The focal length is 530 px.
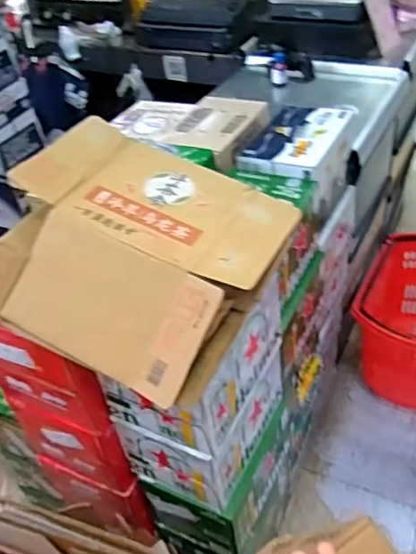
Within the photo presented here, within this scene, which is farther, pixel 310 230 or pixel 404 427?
pixel 404 427

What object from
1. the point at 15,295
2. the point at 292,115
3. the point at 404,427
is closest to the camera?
the point at 15,295

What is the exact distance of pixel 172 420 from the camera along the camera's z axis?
819 mm

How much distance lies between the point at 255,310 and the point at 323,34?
4.999 ft

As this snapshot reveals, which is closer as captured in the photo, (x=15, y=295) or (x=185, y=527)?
(x=15, y=295)

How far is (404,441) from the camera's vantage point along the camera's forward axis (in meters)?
1.738

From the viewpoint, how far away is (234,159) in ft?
4.007

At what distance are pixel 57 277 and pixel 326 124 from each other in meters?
0.775

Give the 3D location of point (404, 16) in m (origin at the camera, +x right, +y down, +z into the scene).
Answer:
(0.791, -1.050, 2.107)

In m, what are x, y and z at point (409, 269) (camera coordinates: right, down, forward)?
(0.744, -0.026, 1.931)

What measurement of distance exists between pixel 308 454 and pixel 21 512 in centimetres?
112.5

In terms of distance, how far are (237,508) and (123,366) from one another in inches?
17.87

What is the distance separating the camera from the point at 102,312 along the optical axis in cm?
74.3

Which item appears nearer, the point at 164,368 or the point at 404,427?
the point at 164,368

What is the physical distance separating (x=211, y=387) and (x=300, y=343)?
48.4 centimetres

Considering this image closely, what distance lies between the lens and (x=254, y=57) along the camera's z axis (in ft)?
6.503

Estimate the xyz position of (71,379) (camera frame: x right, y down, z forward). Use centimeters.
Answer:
(-21.2, 15.9, 83.2)

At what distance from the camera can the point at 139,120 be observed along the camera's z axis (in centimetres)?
147.6

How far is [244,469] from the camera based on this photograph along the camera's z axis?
39.23 inches

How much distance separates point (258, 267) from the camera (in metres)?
0.740

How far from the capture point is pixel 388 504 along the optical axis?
154.7 cm

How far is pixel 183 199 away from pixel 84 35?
1.997m

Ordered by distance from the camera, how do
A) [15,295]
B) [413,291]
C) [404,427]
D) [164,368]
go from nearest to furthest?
[164,368], [15,295], [404,427], [413,291]
